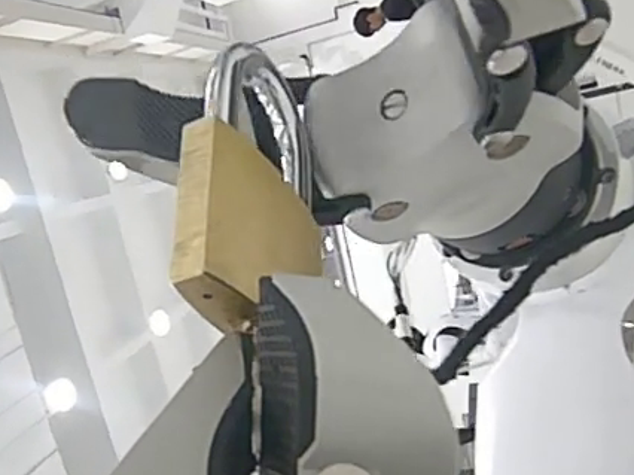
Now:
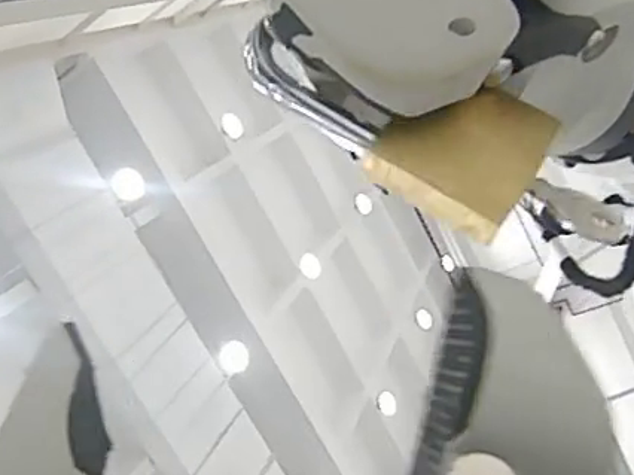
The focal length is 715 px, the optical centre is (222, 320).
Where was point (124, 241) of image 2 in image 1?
out of view
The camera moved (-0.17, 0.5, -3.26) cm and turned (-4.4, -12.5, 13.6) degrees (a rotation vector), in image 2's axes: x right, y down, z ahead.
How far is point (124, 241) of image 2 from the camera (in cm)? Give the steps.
In image 1: out of view, so can't triangulate
Depth by eye ≈ 455.1 cm
